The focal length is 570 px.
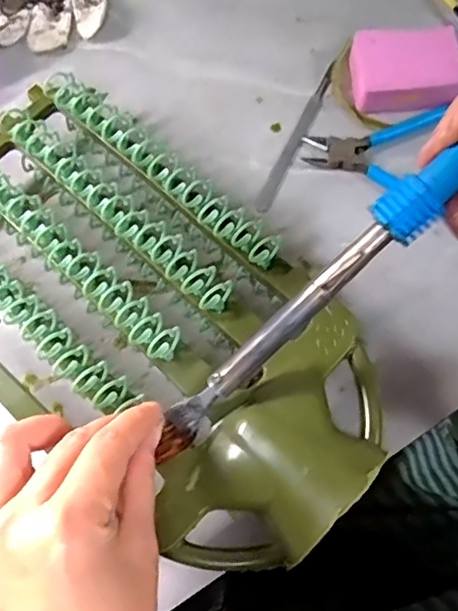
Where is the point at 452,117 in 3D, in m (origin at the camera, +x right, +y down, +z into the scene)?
(0.097, -0.081, 0.255)

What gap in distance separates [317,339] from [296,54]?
255 millimetres

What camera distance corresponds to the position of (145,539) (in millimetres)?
256

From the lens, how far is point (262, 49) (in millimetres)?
476

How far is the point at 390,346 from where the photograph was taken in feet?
1.249

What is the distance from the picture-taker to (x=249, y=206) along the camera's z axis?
0.421 m

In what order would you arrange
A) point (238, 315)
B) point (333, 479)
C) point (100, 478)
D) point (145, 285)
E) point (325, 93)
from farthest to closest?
point (325, 93) > point (145, 285) > point (238, 315) > point (333, 479) > point (100, 478)

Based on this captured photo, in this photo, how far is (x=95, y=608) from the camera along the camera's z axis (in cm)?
22.3

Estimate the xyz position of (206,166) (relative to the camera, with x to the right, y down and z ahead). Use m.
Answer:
(-0.017, -0.105, 0.437)

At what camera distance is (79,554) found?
0.220m

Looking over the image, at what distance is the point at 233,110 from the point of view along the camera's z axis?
45.3cm

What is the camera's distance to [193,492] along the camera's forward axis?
0.309 m

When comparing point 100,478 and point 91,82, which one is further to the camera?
point 91,82

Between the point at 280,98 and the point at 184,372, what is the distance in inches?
9.48

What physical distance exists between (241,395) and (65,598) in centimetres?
14.3

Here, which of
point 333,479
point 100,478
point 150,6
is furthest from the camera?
point 150,6

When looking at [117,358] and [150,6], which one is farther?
[150,6]

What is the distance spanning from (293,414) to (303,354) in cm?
4.1

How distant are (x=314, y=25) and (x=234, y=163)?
0.461ft

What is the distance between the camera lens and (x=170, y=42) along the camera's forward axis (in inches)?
19.09

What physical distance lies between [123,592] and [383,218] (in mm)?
198

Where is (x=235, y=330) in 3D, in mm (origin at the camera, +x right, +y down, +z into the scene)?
(4, 15, 342)
